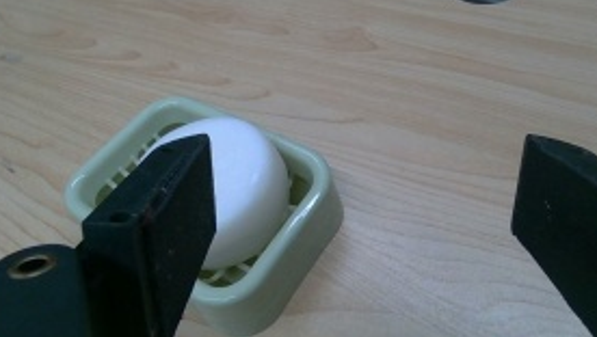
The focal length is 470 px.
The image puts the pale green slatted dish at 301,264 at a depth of 0.211 meters.
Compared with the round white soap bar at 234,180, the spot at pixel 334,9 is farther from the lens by 0.146 meters.
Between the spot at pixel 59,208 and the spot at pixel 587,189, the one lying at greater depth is the spot at pixel 59,208.
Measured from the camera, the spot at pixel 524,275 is 0.198 meters away.
